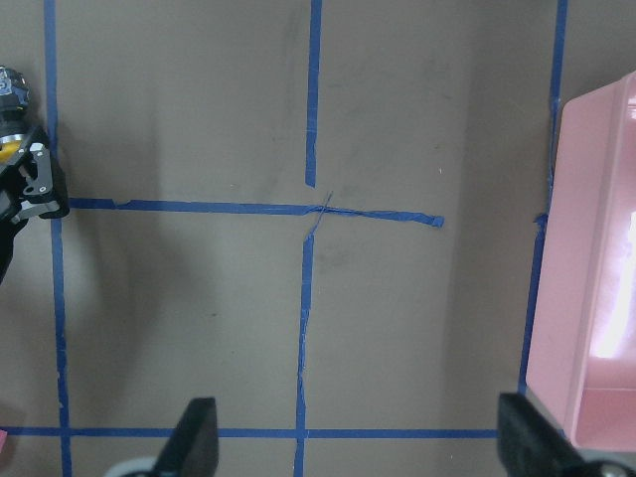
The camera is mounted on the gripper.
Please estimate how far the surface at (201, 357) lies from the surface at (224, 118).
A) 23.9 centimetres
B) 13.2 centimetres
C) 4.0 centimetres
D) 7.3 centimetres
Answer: A) 23.9 centimetres
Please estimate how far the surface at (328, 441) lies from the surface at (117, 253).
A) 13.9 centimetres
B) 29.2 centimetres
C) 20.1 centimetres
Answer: B) 29.2 centimetres
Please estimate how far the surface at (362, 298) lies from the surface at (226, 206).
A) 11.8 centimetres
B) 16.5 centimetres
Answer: B) 16.5 centimetres
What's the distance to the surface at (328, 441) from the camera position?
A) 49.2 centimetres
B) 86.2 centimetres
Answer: A) 49.2 centimetres
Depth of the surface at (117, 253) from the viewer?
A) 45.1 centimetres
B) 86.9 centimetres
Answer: A) 45.1 centimetres
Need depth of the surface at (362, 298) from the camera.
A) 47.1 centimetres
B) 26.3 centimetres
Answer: A) 47.1 centimetres
